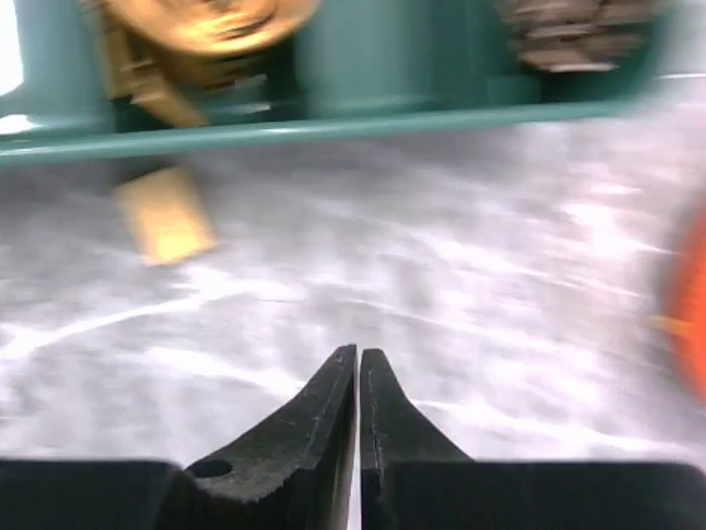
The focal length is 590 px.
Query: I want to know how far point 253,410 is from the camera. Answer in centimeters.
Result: Point 253,410 sits about 25.9 cm away.
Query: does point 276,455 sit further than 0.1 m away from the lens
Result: No.
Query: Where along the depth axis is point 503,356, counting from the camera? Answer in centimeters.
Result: I'd say 29.1 cm.
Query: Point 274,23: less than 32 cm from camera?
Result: Yes.
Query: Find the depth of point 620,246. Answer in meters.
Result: The depth is 0.301 m.
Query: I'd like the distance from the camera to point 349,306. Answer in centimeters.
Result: About 26.5 cm.
